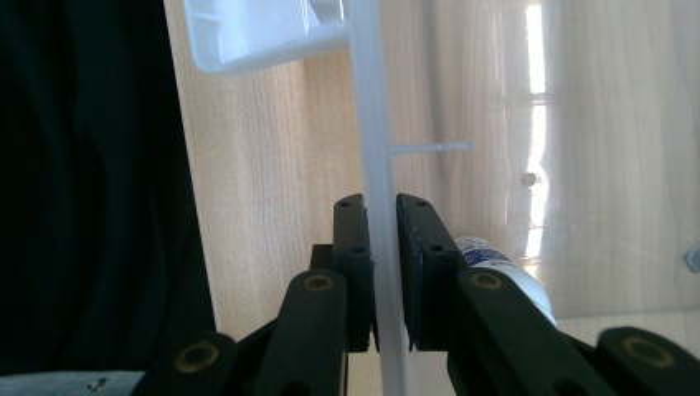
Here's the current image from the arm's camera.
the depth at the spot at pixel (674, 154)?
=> I'd estimate 6.4 in.
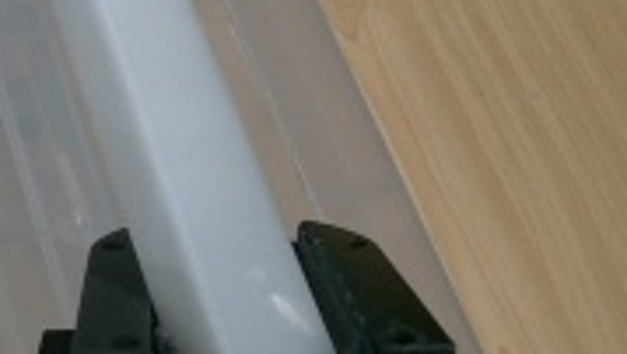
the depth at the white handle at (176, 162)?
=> I'd estimate 3.5 in.
